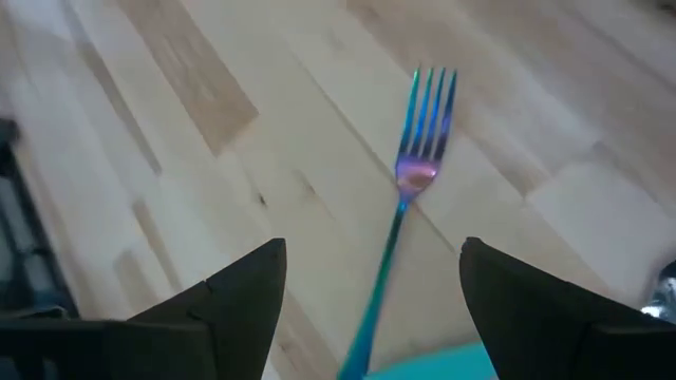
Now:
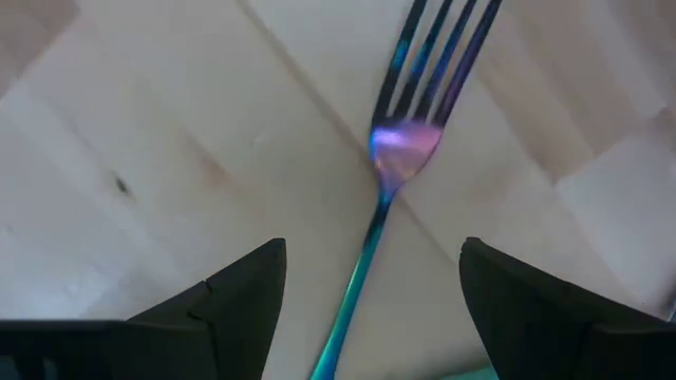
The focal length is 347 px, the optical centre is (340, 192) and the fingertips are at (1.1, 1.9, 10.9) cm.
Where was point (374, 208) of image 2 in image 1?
[396, 212]
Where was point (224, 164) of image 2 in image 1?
[314, 187]
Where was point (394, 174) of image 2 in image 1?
[410, 189]
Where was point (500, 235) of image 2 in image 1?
[490, 232]
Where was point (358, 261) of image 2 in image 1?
[384, 250]
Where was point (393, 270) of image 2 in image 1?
[409, 258]
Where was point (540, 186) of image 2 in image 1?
[514, 198]
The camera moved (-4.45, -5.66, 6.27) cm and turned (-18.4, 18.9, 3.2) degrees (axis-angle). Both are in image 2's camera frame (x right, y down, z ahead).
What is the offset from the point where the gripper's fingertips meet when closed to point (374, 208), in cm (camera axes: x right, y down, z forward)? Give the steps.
Same point in image 1: (396, 212)
Lens distortion: small
Corrected for the turn = (396, 212) rotated by (18.4, -18.9, -3.2) degrees = (277, 97)
Disparity in y = 97 - 208 = -111 px
Pixels from centre = 97 - 192 = -95 px
Depth = (focal length * move down - pixels from centre * move ahead) / disparity = (347 * (-5.66) - (-95) * 6.27) / (-111) = (-1964.02 - (-595.65)) / (-111) = -1368.37 / (-111) = 12.3 cm
Right of the camera = (x - centre x) * depth / focal length = (374 - 340) * 12.3 / 347 = 1.2 cm
Down from the camera = (y - centre y) * depth / focal length = (208 - 192) * 12.3 / 347 = 0.6 cm
Offset = (right, down, depth) - fingertips = (1.2, 0.6, 12.3) - (1.1, 1.9, 10.9) = (0.1, -1.3, 1.4) cm
Between the fingers? no
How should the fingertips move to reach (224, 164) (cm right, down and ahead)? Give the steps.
Same point in image 1: (314, 187)
Lens distortion: small
Corrected for the turn = (314, 187) rotated by (18.4, -18.9, -3.2) degrees = (181, 70)
Disparity in y = 70 - 164 = -94 px
Pixels from centre = 70 - 192 = -122 px
Depth = (focal length * move down - pixels from centre * move ahead) / disparity = (347 * (-5.66) - (-122) * 6.27) / (-94) = (-1964.02 - (-764.94)) / (-94) = -1199.08 / (-94) = 12.8 cm
Right of the camera = (x - centre x) * depth / focal length = (224 - 340) * 12.8 / 347 = -4.3 cm
Down from the camera = (y - centre y) * depth / focal length = (164 - 192) * 12.8 / 347 = -1.0 cm
Offset = (right, down, depth) - fingertips = (-4.3, -1.0, 12.8) - (1.1, 1.9, 10.9) = (-5.4, -2.9, 1.9) cm
Between the fingers? no
